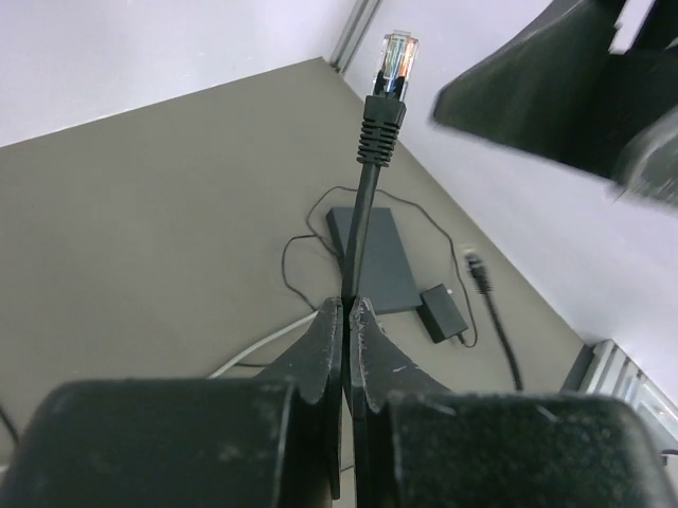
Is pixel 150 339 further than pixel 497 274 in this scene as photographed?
No

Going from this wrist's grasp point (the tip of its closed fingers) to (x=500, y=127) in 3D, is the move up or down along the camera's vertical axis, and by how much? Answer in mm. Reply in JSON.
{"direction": "up", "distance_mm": 68}

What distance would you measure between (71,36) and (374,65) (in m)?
0.517

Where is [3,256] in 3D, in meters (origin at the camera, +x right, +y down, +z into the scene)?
(-0.347, 0.002, 0.416)

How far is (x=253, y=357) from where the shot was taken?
18.62 inches

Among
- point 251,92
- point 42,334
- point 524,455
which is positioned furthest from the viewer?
point 251,92

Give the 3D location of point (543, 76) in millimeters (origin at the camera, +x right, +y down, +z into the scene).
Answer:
(76, -68, 155)

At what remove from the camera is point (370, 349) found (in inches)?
3.76

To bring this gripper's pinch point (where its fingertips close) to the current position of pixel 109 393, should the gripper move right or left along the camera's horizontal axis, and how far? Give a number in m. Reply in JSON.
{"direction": "left", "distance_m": 0.020}

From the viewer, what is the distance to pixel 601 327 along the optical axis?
745 mm

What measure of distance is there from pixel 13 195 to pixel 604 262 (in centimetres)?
83.1

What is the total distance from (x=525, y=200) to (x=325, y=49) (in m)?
0.463

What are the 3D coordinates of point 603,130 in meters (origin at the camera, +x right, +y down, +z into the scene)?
(0.107, -0.051, 0.168)

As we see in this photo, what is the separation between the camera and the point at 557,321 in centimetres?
71.3

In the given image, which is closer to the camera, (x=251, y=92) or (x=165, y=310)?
(x=165, y=310)

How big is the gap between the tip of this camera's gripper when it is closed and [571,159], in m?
0.119

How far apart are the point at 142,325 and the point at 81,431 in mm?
457

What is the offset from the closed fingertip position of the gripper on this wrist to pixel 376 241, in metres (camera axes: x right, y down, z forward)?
(0.045, -0.038, 0.445)

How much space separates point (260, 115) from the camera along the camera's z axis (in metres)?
0.649

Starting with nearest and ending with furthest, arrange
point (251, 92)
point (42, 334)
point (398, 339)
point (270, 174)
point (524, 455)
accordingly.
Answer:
point (524, 455) < point (42, 334) < point (398, 339) < point (270, 174) < point (251, 92)

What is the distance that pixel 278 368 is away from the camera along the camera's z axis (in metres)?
0.085

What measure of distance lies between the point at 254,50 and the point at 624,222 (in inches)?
24.88

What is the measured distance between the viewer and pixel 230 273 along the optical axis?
1.668ft

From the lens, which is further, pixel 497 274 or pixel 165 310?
pixel 497 274

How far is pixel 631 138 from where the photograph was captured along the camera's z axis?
0.522 ft

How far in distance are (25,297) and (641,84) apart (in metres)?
0.511

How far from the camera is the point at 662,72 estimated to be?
0.502ft
